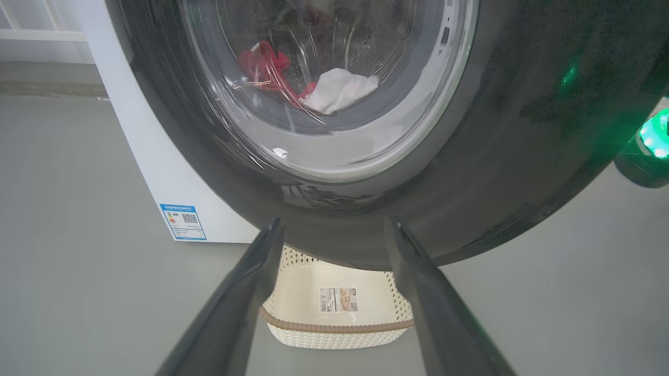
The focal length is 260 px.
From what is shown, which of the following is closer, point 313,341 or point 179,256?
point 313,341

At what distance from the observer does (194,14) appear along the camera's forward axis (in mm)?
305

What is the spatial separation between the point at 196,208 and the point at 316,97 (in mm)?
318

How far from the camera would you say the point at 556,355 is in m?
0.456

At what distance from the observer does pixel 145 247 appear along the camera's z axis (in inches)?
22.36

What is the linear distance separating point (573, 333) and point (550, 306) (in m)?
0.059

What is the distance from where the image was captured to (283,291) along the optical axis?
20.29 inches

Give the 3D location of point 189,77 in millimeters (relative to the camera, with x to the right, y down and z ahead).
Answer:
(-181, -132, 320)

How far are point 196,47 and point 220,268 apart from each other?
0.429 metres

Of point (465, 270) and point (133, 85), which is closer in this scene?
point (133, 85)

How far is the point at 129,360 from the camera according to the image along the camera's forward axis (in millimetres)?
406

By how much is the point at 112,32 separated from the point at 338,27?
28.7cm

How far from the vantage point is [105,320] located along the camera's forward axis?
44.7 centimetres

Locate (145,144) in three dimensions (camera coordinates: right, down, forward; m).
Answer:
(-0.298, -0.059, 0.401)

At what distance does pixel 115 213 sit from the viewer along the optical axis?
628 millimetres

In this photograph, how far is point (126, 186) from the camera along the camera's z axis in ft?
2.263

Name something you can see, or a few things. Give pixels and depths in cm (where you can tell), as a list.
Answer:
- basket [339,326]
- blue label [183,221]: 52.8 cm

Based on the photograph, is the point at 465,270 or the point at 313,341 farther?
the point at 465,270
